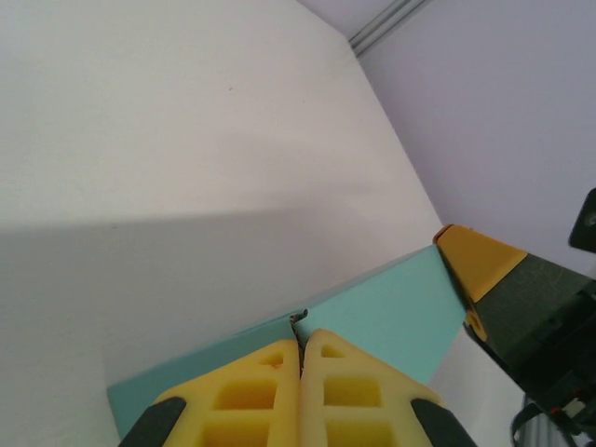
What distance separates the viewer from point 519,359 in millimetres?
190

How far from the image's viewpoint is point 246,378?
72 mm

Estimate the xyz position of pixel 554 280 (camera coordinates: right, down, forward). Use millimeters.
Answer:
(133, 29, 184)

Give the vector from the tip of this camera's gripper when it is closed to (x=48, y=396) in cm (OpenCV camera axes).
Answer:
(-8.9, 2.7, 3.5)

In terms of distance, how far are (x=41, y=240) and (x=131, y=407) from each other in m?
0.08

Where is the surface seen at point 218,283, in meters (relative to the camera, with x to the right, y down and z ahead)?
(-0.043, 0.034, 0.207)

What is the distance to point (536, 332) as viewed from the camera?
0.19 m

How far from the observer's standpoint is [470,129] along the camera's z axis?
0.65 m

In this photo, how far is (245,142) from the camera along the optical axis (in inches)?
11.28

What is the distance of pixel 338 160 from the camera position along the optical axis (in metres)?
0.40

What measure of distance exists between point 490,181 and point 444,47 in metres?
0.26

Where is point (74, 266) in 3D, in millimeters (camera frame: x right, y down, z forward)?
(-93, 18, 153)

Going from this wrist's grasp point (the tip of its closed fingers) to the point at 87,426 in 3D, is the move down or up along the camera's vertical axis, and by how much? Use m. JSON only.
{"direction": "down", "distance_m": 0.040}

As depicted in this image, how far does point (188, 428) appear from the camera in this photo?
56mm

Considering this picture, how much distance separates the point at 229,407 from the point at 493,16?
76.1 cm

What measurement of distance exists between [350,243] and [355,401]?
0.28 m

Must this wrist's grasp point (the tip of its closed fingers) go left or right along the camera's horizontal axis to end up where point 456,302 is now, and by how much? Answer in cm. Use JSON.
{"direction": "right", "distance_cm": 8.9}

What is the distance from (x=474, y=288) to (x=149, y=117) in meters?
0.21

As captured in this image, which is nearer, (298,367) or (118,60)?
(298,367)

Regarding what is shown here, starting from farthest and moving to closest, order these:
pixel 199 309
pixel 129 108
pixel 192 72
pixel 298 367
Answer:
pixel 192 72, pixel 129 108, pixel 199 309, pixel 298 367

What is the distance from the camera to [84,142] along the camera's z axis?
181 millimetres

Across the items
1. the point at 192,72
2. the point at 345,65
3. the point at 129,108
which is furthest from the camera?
the point at 345,65

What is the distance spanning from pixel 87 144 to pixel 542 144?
66.6 cm

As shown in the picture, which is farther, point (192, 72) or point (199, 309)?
point (192, 72)

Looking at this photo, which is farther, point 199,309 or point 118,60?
point 118,60

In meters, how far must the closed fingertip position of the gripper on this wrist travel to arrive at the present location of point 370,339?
0.04

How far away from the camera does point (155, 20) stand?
26.6 centimetres
